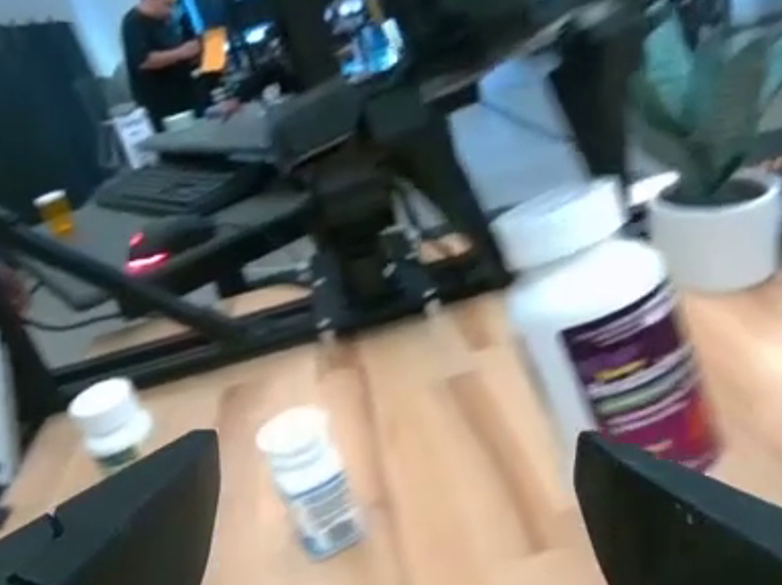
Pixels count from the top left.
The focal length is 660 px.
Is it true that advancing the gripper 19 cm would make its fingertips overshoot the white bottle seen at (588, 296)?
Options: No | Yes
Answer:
Yes
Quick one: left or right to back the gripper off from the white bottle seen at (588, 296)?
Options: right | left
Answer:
left
